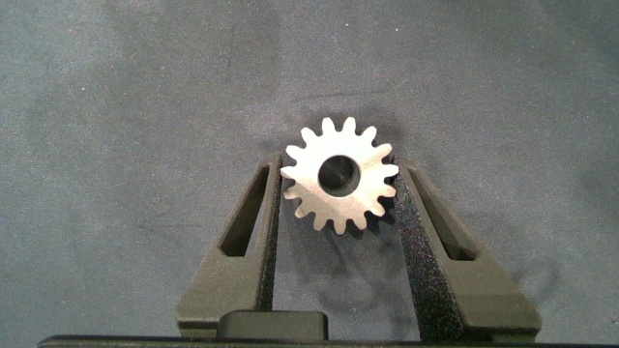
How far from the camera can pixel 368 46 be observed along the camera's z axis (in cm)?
13.1

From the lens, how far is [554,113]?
135mm

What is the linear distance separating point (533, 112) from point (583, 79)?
2.5cm

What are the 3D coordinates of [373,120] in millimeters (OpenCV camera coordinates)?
(28, -23, 134)

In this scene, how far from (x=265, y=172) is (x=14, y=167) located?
4.57 inches

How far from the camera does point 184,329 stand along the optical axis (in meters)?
0.064

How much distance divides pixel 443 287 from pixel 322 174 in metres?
0.068

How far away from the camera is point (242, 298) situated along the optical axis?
2.63 inches

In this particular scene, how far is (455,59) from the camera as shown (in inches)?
5.21

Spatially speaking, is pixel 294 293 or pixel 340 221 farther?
pixel 294 293

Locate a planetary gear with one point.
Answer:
[341, 177]

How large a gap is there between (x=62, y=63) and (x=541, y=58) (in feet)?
0.667

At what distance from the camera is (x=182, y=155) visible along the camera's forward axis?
136 mm

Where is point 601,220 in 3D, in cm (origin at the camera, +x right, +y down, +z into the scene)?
(13.1, 2.1, 14.0)

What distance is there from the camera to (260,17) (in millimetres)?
130

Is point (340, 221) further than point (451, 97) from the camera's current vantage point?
No

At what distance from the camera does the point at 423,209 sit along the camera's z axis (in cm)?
9.2
